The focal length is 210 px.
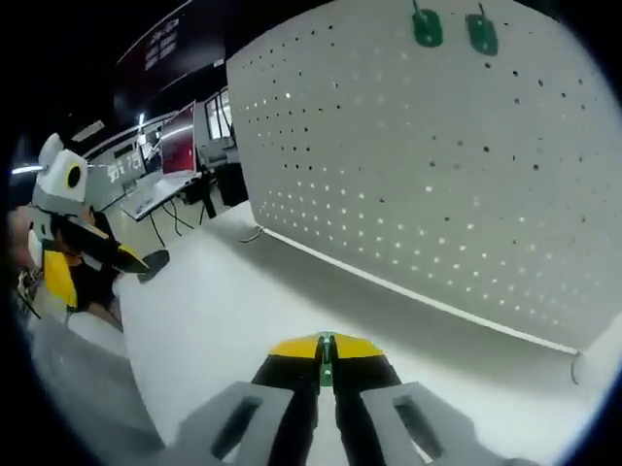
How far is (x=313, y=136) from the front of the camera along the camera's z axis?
0.23 metres

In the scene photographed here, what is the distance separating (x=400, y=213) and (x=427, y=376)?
185 millimetres

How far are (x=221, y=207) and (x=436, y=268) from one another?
2.90 meters

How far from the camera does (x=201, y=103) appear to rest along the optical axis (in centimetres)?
435.7

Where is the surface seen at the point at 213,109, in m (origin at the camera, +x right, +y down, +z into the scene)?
(-3.138, -3.685, 4.363)

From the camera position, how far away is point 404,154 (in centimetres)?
17.7

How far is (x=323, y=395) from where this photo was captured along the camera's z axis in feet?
0.54

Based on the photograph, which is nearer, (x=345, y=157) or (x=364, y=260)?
(x=345, y=157)

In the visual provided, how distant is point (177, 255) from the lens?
39.0 centimetres

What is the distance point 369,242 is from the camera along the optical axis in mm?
264

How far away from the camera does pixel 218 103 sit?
13.775 feet

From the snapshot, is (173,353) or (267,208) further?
(267,208)

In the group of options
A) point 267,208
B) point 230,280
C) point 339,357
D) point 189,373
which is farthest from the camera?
point 267,208

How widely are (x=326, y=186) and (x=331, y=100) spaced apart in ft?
0.37

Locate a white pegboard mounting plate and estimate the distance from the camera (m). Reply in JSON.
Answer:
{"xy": [436, 165], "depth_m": 0.161}

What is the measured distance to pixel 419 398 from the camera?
1.76 inches

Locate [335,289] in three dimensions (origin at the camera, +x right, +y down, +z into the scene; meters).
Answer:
(0.017, 0.074, 0.289)

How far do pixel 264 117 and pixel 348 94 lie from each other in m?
0.15
